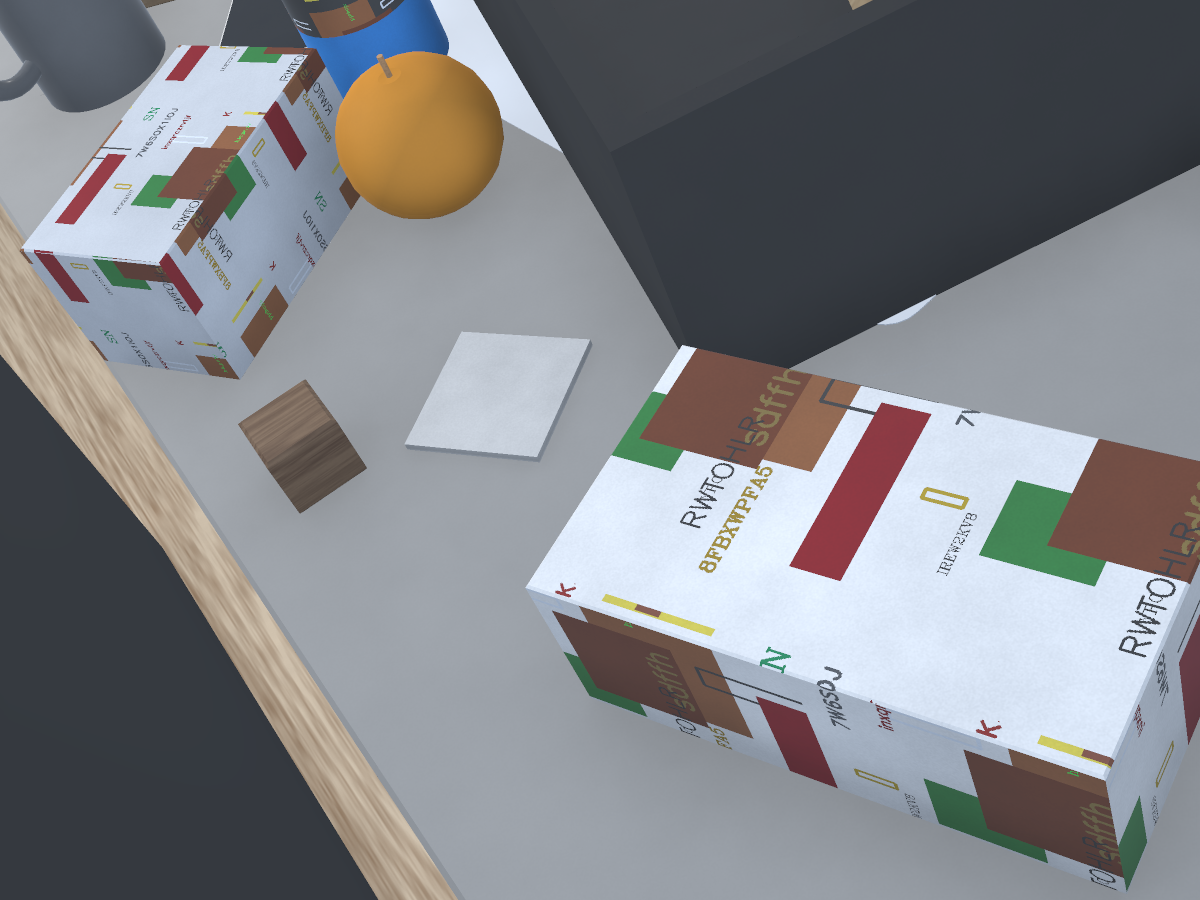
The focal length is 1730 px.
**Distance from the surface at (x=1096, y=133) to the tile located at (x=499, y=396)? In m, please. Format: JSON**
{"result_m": 0.229}

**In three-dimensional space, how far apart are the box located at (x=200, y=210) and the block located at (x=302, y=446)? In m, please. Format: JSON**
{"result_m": 0.111}

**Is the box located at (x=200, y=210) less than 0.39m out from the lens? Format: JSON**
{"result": false}

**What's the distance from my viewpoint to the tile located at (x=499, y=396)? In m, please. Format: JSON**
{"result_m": 0.637}

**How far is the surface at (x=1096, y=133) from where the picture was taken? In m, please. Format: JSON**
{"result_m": 0.580}

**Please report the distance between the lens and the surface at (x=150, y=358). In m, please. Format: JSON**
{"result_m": 0.710}

